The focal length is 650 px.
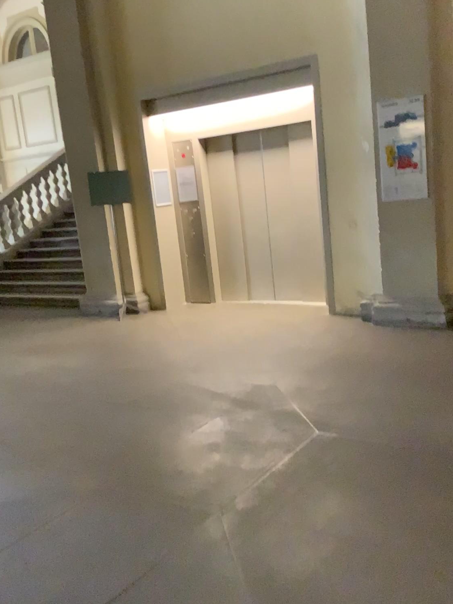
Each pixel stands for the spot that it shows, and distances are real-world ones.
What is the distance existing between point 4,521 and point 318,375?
251 centimetres

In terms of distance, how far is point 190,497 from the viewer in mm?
3194

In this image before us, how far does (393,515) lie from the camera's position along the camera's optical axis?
2.82 meters

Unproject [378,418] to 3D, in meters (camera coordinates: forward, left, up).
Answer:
(3.94, -0.93, -0.71)

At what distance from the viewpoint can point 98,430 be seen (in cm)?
424

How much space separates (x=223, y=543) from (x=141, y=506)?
0.57 m

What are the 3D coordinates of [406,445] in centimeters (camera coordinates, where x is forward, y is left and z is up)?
(351, -98, -78)

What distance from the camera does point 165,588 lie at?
248 cm

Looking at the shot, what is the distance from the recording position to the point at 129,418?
4.41 meters

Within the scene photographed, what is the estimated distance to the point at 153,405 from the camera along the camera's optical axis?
15.1 ft

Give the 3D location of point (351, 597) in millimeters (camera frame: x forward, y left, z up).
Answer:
(2307, -446, -1054)

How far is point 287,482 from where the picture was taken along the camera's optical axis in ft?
10.6

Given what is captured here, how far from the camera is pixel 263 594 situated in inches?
93.6

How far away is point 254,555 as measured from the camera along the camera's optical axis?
8.64ft
